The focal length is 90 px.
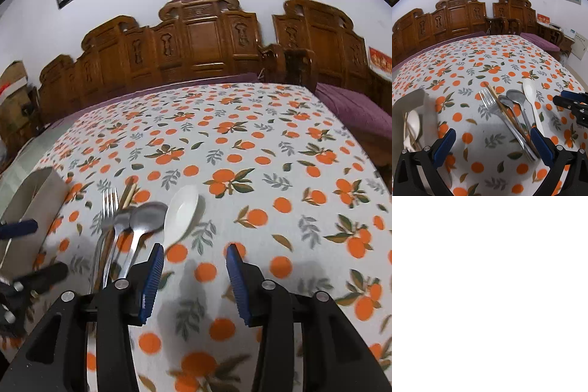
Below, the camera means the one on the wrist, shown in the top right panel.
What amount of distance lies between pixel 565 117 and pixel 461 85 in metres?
0.279

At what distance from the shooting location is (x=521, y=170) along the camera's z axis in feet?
0.377

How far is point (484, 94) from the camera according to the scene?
0.215 meters

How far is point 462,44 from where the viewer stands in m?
0.432

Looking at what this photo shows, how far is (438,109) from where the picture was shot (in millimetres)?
192

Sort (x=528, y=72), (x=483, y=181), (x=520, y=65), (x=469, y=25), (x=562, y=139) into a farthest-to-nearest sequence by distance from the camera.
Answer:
(x=469, y=25)
(x=520, y=65)
(x=528, y=72)
(x=562, y=139)
(x=483, y=181)

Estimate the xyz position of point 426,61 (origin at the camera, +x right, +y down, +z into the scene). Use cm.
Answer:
(-30.4, -17.7, 34.5)

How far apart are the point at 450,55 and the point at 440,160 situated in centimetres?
39.7

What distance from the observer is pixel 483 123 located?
17.2cm

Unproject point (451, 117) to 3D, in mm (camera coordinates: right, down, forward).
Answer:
(-80, 40, 179)

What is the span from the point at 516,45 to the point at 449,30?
0.925m

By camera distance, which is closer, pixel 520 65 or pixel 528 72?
pixel 528 72

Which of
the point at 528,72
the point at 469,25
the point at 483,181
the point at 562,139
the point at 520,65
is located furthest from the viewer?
the point at 469,25

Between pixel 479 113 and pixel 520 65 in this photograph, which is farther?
pixel 520 65

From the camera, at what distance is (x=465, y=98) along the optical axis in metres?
0.209

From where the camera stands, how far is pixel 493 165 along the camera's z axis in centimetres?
12.4

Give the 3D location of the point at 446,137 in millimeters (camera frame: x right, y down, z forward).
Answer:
(-48, 42, 86)

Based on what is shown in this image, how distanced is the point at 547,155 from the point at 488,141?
0.359 ft

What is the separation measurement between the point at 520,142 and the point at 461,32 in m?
1.222

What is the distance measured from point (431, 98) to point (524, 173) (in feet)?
0.874

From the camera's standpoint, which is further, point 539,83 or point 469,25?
point 469,25

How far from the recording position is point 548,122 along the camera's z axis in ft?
0.549

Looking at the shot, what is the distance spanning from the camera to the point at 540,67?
0.288 meters
